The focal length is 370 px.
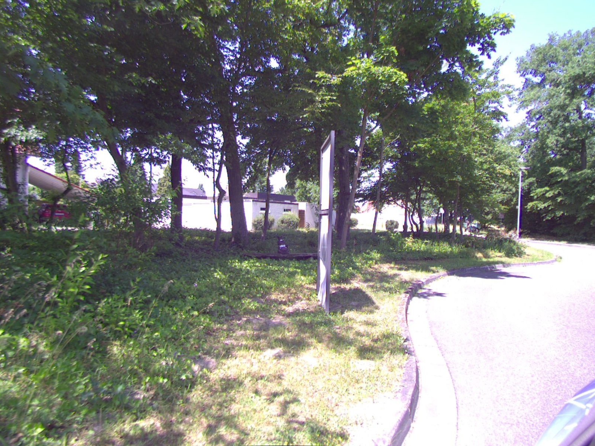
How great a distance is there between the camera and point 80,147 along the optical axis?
1167 centimetres

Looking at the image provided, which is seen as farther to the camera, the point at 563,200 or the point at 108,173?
the point at 563,200

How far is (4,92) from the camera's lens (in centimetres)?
362

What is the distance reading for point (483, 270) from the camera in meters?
12.1

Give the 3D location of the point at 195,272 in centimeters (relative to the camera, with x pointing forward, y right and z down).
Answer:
(659, -185, 86)

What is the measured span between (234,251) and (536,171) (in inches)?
1348

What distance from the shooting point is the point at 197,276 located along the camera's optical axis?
6344mm

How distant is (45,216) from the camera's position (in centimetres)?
444

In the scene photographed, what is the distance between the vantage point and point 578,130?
32.4 m

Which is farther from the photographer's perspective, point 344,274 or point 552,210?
point 552,210

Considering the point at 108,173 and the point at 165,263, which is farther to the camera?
the point at 165,263

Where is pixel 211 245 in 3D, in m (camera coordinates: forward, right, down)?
(12.04, -2.85, 0.70)

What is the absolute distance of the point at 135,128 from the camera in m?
7.77

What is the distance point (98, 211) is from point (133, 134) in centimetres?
338

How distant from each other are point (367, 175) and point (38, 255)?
23.5 m

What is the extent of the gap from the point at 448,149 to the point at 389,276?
32.8ft

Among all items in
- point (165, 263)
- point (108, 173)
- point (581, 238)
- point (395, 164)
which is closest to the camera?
point (108, 173)

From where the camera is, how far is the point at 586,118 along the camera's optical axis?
29939 millimetres

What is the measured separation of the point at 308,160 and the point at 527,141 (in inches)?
1062

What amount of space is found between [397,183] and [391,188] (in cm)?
320

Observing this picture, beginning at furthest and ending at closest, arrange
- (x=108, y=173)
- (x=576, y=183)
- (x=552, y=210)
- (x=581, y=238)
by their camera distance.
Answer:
(x=552, y=210) > (x=581, y=238) > (x=576, y=183) > (x=108, y=173)

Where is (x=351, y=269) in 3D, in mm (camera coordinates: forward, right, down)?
(8712, 1252, 1056)

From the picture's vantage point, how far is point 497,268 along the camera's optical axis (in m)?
12.8
